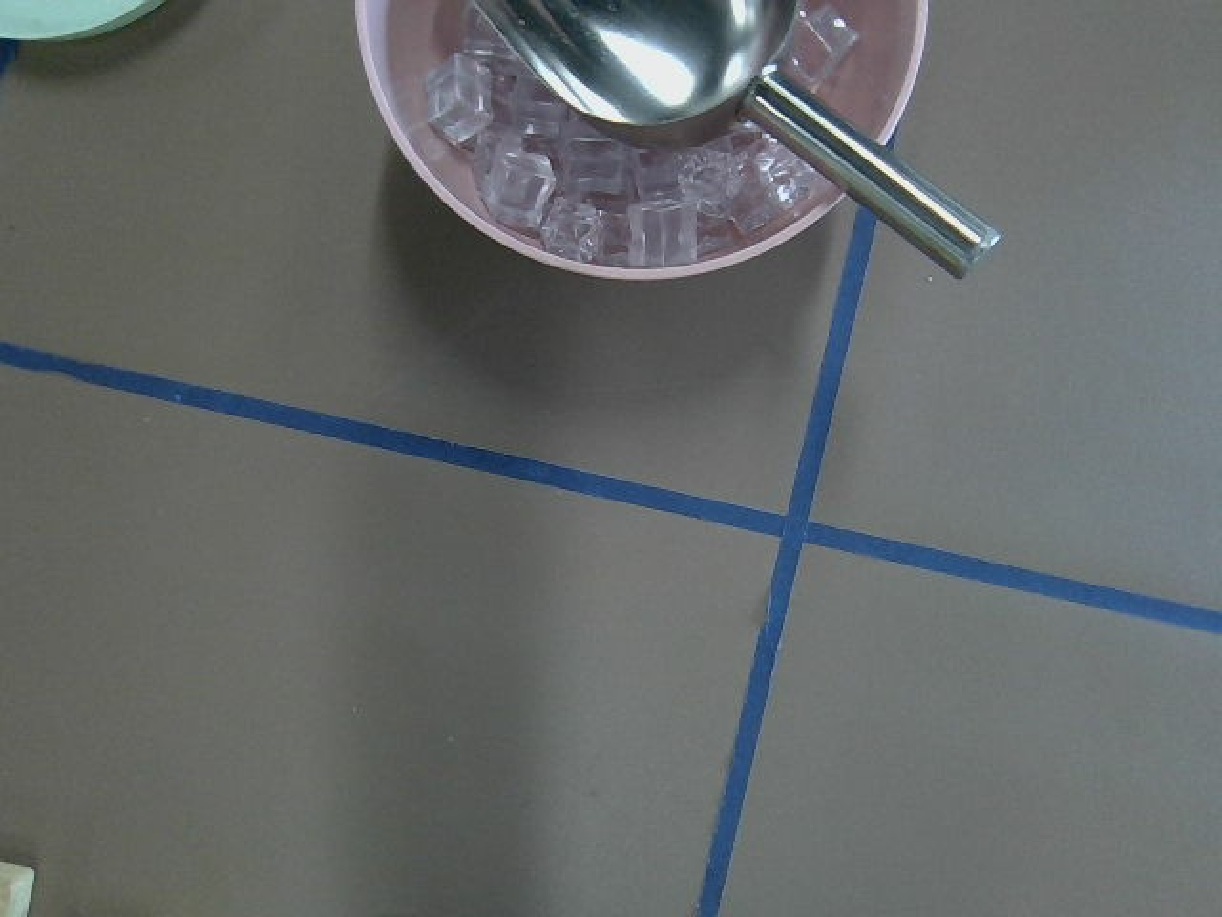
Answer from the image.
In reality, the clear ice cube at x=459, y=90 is 2.4cm wide.
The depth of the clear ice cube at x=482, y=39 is 35.2cm.
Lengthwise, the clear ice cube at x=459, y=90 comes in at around 3.5cm.
